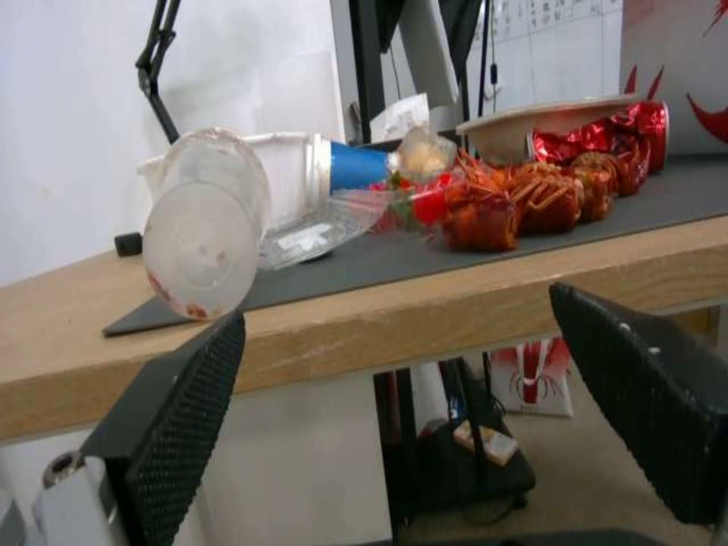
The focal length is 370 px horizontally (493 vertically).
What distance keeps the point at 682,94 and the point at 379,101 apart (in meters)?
0.613

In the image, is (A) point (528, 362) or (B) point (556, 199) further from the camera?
(A) point (528, 362)

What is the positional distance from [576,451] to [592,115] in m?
1.079

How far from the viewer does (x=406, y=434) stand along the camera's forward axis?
1063mm

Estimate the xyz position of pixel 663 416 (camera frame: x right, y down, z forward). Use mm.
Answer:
(60, 21, 75)

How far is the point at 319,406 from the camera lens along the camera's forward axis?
0.897 metres

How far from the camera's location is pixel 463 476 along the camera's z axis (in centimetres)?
108.0

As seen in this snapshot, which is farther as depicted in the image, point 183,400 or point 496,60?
point 496,60

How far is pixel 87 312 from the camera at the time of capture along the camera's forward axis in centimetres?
26.9

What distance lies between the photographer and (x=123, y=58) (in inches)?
29.46

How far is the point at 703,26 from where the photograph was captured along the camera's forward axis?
402 mm

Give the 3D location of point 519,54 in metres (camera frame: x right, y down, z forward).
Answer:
(1.015, -1.126, 2.445)

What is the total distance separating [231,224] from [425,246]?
0.132 meters

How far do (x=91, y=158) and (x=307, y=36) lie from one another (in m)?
0.502

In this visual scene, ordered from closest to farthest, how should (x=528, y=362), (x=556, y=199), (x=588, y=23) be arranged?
(x=556, y=199) < (x=528, y=362) < (x=588, y=23)

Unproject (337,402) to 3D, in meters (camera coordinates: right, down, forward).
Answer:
(-0.070, 0.221, 0.898)

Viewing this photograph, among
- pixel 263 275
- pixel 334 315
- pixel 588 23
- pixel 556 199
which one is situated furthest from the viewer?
pixel 588 23

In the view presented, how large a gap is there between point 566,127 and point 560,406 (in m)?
1.162

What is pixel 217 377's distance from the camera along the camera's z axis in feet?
0.327

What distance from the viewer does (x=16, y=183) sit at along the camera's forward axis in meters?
0.778

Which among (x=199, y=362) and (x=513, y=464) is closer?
(x=199, y=362)

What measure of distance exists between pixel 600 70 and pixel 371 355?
299.6cm

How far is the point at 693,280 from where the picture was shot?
17.2cm
